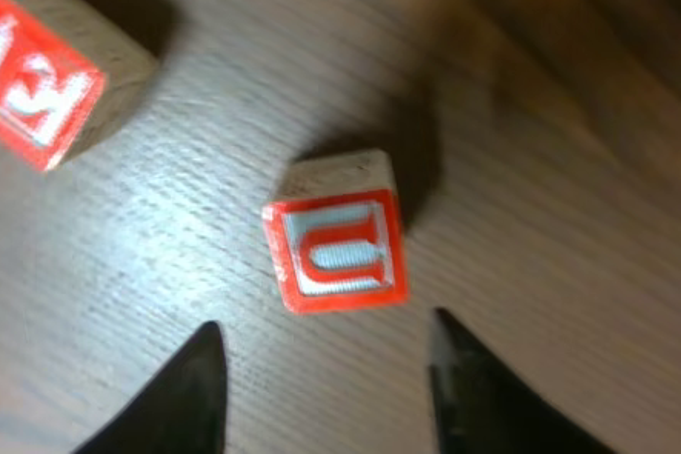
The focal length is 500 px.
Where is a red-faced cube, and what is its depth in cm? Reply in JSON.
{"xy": [329, 213], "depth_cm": 11.3}
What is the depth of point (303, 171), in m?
0.13
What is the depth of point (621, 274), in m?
0.14
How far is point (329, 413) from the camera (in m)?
0.17
